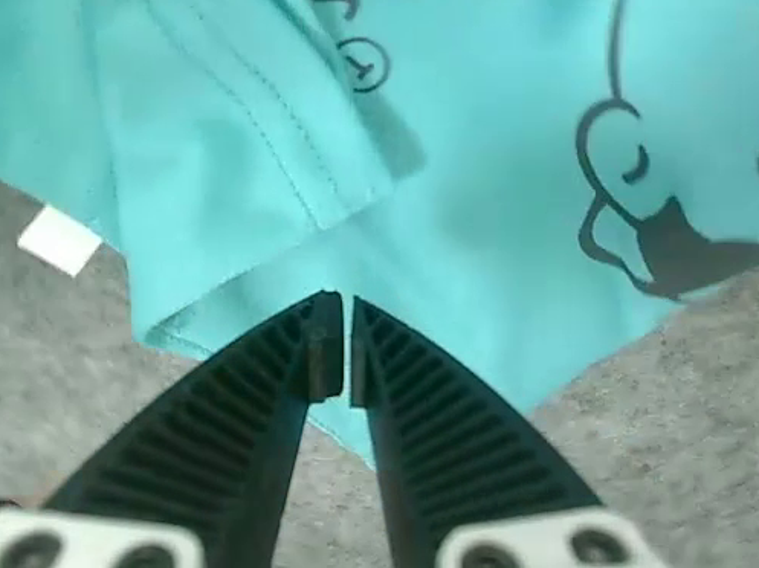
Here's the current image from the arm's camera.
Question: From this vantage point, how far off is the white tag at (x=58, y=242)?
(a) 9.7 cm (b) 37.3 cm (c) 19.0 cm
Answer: c

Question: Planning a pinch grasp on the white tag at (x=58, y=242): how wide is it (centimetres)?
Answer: 1.8 cm

